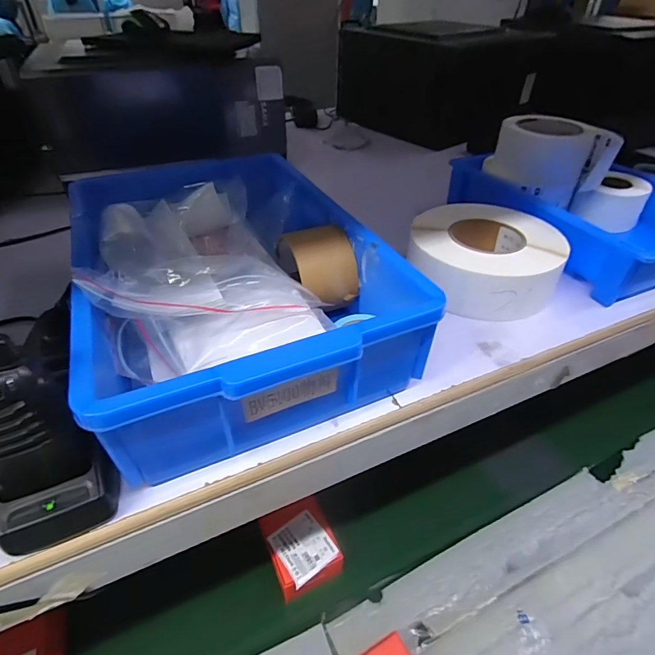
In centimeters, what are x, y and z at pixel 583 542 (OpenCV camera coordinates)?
(40.3, 33.8, 65.9)

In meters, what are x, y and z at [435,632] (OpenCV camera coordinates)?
(0.147, 0.416, 0.570)

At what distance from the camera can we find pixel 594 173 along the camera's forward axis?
1.760ft

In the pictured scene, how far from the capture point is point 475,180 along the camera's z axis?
59.8cm

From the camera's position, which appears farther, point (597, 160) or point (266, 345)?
point (597, 160)

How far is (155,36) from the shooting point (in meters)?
0.682

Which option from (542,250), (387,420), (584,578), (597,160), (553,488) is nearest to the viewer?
(387,420)

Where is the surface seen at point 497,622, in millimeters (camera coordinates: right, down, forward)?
(236, 409, 581)

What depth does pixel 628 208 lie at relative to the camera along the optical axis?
0.534m

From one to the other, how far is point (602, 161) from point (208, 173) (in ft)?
1.632

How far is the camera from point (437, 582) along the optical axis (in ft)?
2.042

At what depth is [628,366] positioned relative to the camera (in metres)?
0.856

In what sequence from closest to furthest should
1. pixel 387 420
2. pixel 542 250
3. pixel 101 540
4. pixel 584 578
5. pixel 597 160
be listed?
pixel 101 540 → pixel 387 420 → pixel 542 250 → pixel 597 160 → pixel 584 578

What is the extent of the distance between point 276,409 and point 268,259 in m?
0.172

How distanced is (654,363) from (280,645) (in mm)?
881

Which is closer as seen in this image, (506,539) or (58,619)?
(58,619)

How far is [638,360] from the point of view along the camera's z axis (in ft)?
2.849

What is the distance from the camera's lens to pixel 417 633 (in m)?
0.569

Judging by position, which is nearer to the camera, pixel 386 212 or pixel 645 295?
pixel 645 295

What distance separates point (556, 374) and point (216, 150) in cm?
73.9

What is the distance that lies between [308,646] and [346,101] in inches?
39.79

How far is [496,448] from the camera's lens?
0.788 m

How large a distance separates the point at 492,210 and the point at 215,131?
58.3 centimetres
